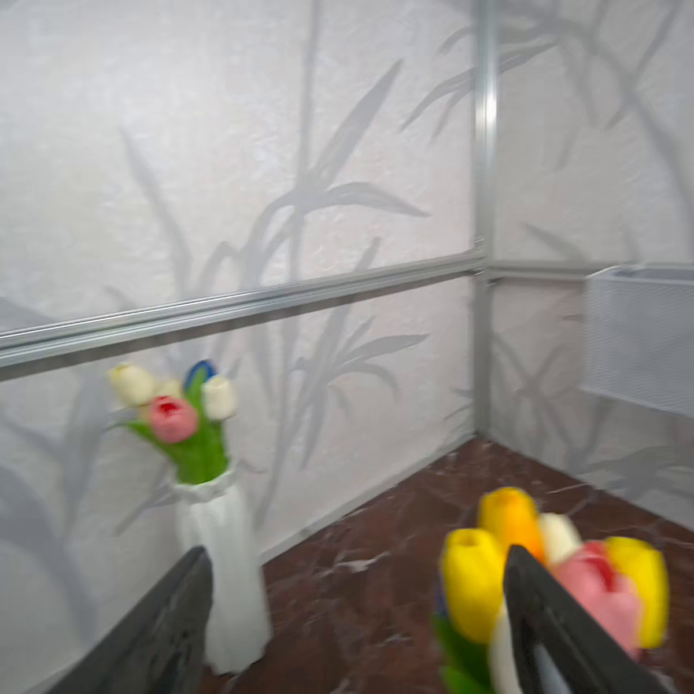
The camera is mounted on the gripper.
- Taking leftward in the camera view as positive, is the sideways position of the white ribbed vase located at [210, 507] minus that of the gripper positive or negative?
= positive
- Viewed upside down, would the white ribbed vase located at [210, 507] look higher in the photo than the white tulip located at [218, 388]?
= yes
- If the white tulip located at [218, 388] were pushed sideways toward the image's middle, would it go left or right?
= right
